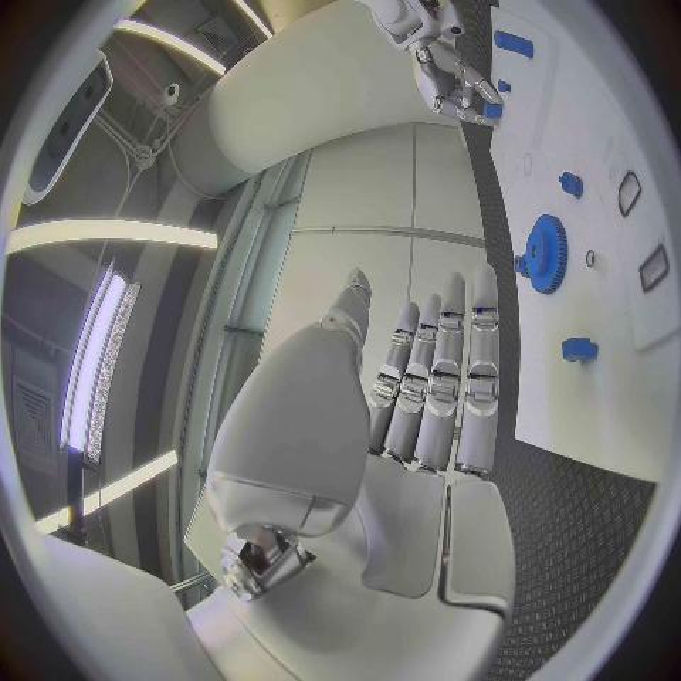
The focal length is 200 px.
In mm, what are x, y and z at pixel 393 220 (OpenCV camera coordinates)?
(314, -619, 1068)

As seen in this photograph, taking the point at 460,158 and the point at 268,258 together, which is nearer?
the point at 460,158

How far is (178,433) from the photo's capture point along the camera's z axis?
4.457 ft

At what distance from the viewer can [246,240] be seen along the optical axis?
5.852 feet

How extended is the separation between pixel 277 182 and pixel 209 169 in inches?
34.66

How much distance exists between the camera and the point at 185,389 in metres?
1.427

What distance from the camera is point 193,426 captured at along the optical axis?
1504 millimetres

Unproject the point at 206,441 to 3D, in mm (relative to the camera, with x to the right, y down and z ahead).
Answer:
(-1440, 815, 1637)

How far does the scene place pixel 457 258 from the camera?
0.929 meters

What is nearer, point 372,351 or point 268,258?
point 372,351

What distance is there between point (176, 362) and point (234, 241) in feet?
3.676

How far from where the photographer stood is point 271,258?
1725mm

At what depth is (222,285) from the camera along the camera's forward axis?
1.633 m

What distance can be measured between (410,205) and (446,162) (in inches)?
17.56

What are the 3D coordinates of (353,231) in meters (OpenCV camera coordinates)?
(0.071, -0.579, 1.139)

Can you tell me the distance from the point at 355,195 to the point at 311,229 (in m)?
0.363

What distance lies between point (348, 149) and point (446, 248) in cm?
105.1

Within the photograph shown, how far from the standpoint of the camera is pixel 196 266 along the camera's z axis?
62.32 inches

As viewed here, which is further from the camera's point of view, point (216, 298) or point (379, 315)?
point (216, 298)

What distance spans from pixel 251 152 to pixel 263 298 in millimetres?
1051

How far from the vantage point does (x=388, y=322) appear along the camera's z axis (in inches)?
39.13
